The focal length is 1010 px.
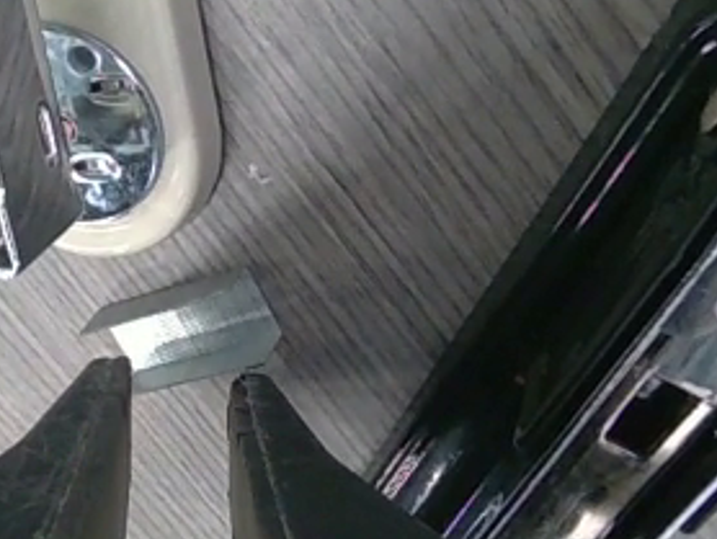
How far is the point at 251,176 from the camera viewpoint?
0.14 metres

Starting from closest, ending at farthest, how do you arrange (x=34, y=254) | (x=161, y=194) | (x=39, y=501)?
(x=39, y=501) < (x=34, y=254) < (x=161, y=194)

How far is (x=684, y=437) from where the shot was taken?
4.38 inches

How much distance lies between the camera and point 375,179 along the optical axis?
5.25 inches

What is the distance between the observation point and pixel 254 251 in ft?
0.47

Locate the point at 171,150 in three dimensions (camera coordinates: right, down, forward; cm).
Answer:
(-2.5, -1.6, 13.0)

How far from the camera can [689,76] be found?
0.360ft

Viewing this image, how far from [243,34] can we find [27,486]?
0.06m

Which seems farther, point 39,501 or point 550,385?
point 550,385

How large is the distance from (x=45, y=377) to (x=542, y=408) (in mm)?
89

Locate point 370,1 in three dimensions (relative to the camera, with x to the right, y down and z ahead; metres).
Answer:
(0.001, -0.032, 0.121)

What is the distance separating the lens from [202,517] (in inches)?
6.88

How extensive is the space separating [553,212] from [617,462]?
0.100 feet

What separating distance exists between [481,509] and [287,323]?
0.04m

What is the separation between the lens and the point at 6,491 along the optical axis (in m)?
0.09

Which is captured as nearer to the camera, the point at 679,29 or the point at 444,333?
the point at 679,29

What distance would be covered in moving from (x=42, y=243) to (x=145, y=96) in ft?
0.08

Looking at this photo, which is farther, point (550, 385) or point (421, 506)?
point (421, 506)

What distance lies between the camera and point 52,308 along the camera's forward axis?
6.25 inches

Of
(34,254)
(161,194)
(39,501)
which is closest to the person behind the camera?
(39,501)

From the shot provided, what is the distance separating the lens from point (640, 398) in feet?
0.36

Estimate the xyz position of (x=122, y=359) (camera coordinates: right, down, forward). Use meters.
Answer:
(-0.036, 0.014, 0.151)
